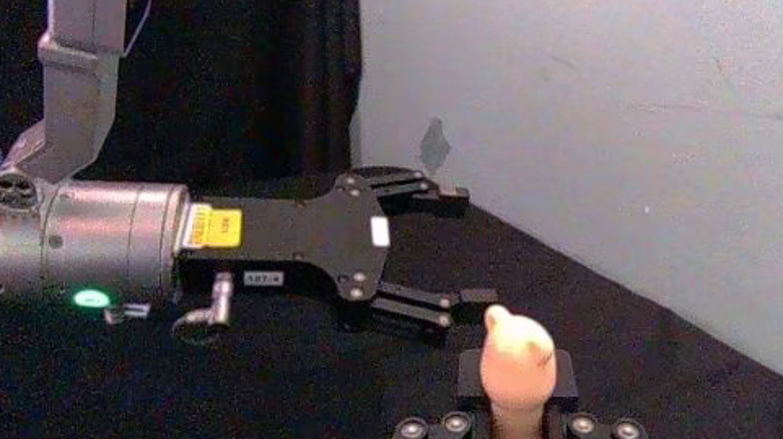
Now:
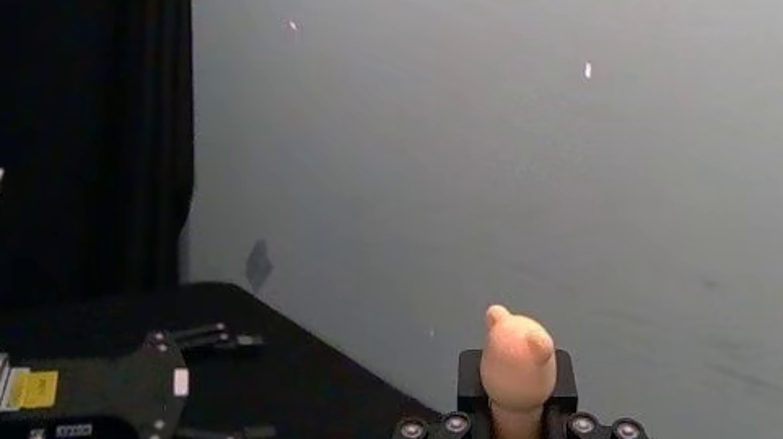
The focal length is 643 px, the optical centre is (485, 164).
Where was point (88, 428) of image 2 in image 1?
[279, 277]
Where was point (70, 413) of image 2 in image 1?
[258, 256]
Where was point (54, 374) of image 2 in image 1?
[238, 213]
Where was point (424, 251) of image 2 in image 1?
[638, 111]
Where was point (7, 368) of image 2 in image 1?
[186, 202]
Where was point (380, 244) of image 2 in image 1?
[579, 109]
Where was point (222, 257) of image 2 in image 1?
[395, 141]
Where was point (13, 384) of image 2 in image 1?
[194, 220]
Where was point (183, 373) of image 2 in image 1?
[381, 221]
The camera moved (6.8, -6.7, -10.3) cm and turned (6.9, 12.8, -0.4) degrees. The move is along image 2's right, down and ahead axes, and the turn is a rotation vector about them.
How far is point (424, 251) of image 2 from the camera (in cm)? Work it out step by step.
In image 1: (638, 111)
Lens distortion: small
Without the rotation = (638, 111) rotated by (-6.9, -12.8, 0.4) degrees = (491, 190)
Parallax in x = 491 - 424 = 67 px
Pixels from centre = 491 - 485 = 6 px
Depth = (focal length * move right - pixels from centre * move ahead) / parallax = (643 * 6.8 - 6 * (-10.3)) / 67 = (4372.4 - (-61.8)) / 67 = 4434.2 / 67 = 66.2 cm
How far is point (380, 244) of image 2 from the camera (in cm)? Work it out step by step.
In image 1: (579, 109)
Lens distortion: small
Without the rotation = (579, 109) rotated by (-6.9, -12.8, 0.4) degrees = (434, 187)
Parallax in y = 187 - 244 = -57 px
Pixels from centre = 187 - 164 = 23 px
Depth = (focal length * move down - pixels from centre * move ahead) / parallax = (643 * (-6.7) - 23 * (-10.3)) / (-57) = (-4308.1 - (-236.9)) / (-57) = -4071.2 / (-57) = 71.4 cm
